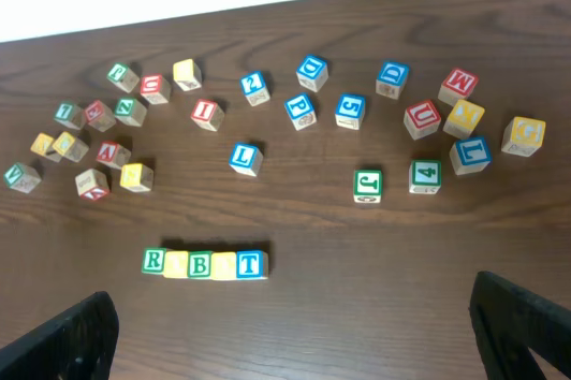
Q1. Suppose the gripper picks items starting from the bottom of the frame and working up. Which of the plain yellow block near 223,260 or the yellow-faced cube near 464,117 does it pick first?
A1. the plain yellow block

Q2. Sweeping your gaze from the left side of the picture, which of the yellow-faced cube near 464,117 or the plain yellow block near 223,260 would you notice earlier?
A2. the plain yellow block

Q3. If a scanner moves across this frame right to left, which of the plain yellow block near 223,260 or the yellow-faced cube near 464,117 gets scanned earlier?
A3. the yellow-faced cube

